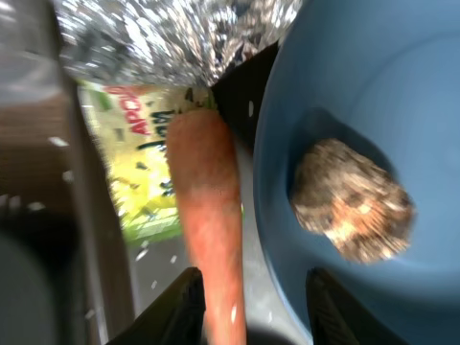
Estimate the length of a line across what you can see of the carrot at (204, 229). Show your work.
Real size ~ 2.5 cm
Endpoints: (184, 233), (240, 224)
Size in the image = sqrt((240 - 184)**2 + (233 - 224)**2) = 57 px
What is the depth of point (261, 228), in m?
0.105
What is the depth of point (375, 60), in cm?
14.0
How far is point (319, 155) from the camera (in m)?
0.126
